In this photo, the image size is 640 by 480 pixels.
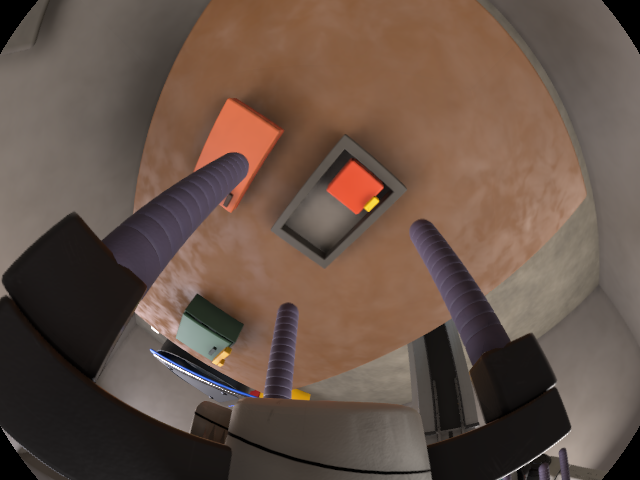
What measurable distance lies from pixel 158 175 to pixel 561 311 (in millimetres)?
2905

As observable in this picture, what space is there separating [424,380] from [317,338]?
699 mm

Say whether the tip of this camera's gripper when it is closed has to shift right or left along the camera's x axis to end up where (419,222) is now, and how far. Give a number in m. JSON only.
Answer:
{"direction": "right", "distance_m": 0.061}

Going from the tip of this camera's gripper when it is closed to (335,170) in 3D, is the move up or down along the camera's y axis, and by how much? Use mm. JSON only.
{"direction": "up", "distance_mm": 63}

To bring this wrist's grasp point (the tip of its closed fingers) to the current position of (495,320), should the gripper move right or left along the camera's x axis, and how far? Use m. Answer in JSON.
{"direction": "right", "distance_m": 0.066}

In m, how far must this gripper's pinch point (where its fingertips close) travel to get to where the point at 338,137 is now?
0.10

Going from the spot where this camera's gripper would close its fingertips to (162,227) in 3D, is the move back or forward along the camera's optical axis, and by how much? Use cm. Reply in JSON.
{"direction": "back", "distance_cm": 9.5}

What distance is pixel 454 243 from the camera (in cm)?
21.8

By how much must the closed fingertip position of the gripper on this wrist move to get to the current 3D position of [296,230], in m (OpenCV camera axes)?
(-0.022, -0.010, 0.093)

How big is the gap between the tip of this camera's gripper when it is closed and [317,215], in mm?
84

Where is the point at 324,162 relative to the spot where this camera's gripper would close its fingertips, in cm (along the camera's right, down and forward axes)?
(0.6, -6.6, 4.0)

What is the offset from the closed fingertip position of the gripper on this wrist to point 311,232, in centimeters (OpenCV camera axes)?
(-0.6, -0.8, 9.2)

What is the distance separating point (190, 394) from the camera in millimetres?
2447

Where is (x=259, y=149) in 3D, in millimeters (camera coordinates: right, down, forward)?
(-53, -79, 179)

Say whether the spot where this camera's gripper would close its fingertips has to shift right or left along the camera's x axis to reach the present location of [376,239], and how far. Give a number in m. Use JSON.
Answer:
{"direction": "right", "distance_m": 0.062}

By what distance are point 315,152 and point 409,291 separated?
199mm

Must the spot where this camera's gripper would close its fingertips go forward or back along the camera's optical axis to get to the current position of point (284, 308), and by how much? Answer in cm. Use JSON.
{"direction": "forward", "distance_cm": 2.0}

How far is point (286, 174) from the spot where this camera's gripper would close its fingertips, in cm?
9.9

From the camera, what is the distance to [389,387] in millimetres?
2091

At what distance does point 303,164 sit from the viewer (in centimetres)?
20.2
